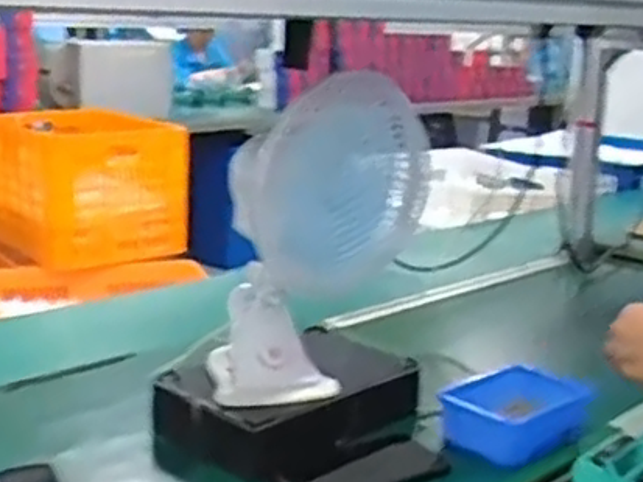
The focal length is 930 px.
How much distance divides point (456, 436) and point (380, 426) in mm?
102

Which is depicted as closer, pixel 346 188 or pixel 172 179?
pixel 346 188

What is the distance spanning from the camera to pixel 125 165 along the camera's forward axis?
8.804 ft

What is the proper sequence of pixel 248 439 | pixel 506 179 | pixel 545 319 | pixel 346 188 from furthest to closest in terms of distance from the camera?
pixel 506 179, pixel 545 319, pixel 346 188, pixel 248 439

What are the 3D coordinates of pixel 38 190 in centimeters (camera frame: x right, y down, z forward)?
(-80.5, -14.3, 258.4)

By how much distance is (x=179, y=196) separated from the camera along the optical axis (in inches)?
108.18

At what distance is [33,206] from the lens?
8.453 ft

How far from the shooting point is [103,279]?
252.8cm

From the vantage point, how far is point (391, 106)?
34.46 inches

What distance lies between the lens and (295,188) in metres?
0.955

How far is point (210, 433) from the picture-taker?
888 millimetres

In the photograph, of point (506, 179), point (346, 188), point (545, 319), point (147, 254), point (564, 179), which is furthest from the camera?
point (147, 254)

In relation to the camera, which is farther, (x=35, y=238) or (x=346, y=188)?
(x=35, y=238)

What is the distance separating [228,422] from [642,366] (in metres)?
0.377

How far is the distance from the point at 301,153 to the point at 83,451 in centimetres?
38.1

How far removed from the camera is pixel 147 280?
8.072 ft

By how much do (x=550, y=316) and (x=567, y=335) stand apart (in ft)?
0.309

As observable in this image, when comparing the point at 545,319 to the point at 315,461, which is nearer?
the point at 315,461

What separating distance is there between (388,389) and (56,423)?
14.11 inches

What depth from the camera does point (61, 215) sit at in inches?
100.17

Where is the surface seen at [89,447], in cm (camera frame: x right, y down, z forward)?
(-24.1, 21.4, 95.9)

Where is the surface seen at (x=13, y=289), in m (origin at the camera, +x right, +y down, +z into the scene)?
(-0.881, 0.141, 2.605)

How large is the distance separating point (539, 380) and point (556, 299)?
830 millimetres
